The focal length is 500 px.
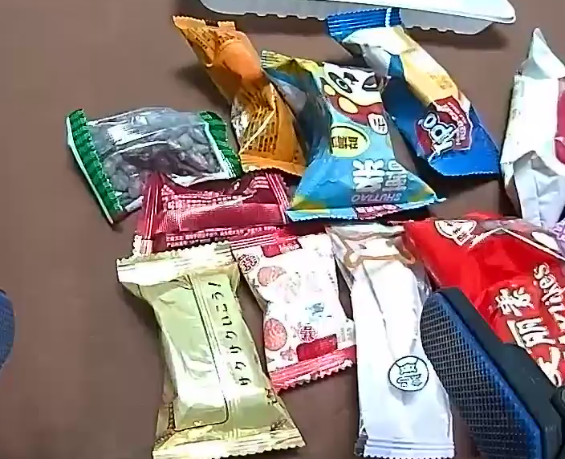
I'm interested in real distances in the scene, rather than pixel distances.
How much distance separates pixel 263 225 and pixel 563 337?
0.14 metres

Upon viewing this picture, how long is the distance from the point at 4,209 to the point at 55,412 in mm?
106

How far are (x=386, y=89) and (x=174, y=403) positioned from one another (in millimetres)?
210

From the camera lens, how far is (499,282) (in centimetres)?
19.3

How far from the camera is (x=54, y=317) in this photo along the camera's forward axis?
190 mm

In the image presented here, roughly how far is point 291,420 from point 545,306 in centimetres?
10.8

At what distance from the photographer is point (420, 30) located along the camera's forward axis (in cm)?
36.4

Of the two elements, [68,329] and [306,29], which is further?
[306,29]

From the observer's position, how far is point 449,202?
0.843ft

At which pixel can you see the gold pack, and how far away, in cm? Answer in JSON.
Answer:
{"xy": [220, 363], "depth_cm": 17.0}

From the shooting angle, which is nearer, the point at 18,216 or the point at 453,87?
the point at 18,216

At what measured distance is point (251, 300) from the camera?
0.20m

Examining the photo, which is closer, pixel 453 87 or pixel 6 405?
pixel 6 405

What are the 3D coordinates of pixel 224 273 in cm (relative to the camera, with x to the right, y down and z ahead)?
(-2.4, 1.8, 20.3)

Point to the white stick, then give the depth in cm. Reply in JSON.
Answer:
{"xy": [396, 350], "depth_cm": 19.5}

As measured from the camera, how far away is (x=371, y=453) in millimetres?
176

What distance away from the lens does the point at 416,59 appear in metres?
0.28

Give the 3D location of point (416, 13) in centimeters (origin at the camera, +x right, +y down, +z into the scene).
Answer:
(10.5, -15.7, 33.8)

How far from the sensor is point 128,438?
17.0 cm
